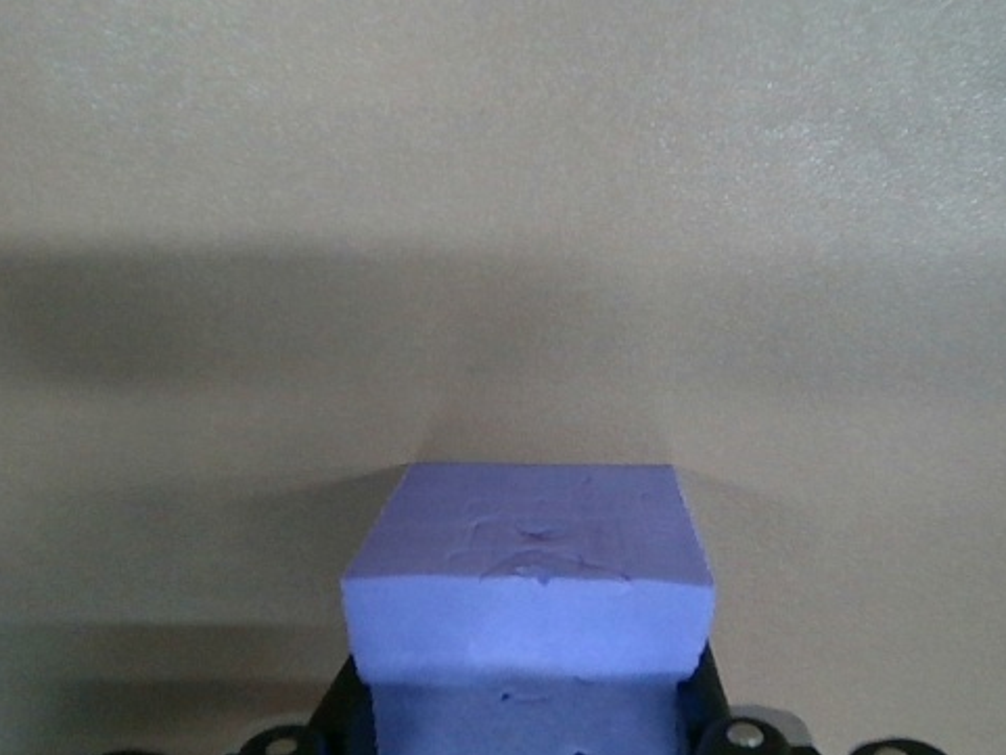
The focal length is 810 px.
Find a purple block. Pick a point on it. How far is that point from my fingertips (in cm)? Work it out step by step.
Where the fingertips would meet: at (533, 663), depth ≈ 16.4 cm
Purple block: at (494, 569), depth ≈ 12.7 cm
Forward = object depth - fingertip depth = 12.7 - 16.4 = -3.7 cm
Right of the fingertips ≈ -0.4 cm
Down from the fingertips ≈ -2.8 cm
Distance = sqrt(forward^2 + right^2 + down^2) = sqrt((-3.7)^2 + (-0.4)^2 + (-2.8)^2) = 4.7 cm
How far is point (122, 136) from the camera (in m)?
0.17
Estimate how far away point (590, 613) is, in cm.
12.5
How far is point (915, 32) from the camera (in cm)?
16.8
